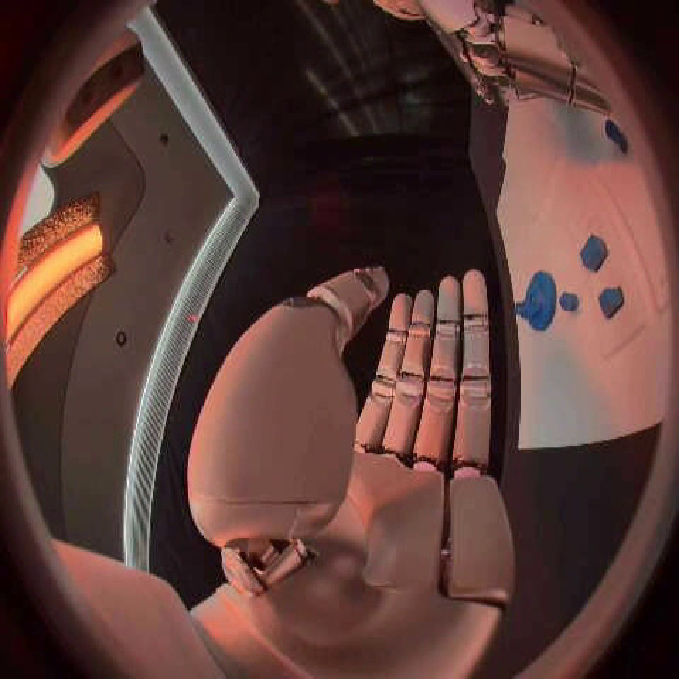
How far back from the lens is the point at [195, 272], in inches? 49
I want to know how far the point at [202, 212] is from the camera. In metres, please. 1.25
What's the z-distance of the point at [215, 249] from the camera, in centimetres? 138
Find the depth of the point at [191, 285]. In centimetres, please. 123
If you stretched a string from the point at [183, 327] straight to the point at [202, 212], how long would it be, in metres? 0.80
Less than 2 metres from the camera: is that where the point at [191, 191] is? Yes.
